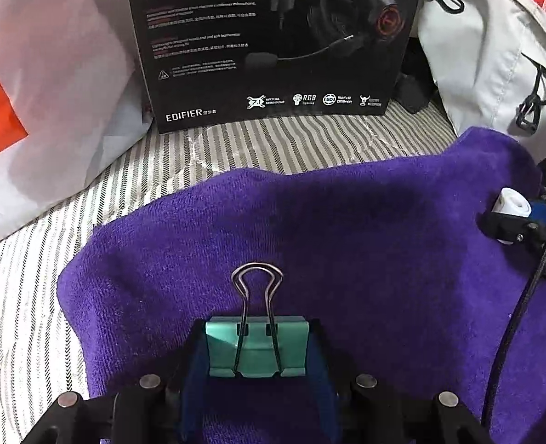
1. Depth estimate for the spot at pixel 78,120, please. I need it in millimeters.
136 mm
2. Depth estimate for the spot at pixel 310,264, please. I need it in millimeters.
143 mm
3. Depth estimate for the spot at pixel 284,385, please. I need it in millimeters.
108 mm
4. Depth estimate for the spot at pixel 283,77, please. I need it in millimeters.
200 mm
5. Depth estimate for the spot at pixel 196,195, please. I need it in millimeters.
127 mm
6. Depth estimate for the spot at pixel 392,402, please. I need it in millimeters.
59 mm
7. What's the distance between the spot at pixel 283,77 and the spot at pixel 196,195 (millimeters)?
131 mm
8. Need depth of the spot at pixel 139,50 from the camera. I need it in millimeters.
150 mm
